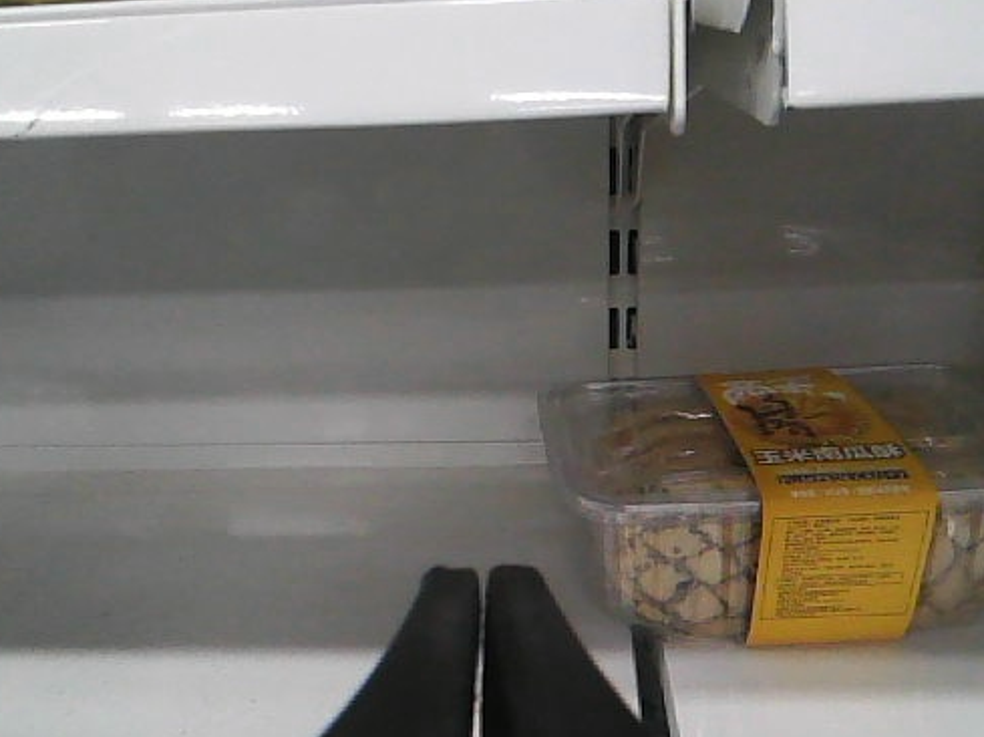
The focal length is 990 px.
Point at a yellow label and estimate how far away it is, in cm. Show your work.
Position in the image: (850, 494)
Edge pixels: (763, 513), (931, 481)
Size in the image = sqrt((931 - 763)^2 + (513 - 481)^2) = 171 px
Physical size: about 7.3 cm
Depth = focal length * physical size / size in the image = 990 * 7.3 / 171 = 42.3 cm
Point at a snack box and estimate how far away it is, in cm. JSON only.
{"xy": [642, 458], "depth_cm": 47.8}
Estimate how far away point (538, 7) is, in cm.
23.5
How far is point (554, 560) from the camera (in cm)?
55.8
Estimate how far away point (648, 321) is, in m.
0.62
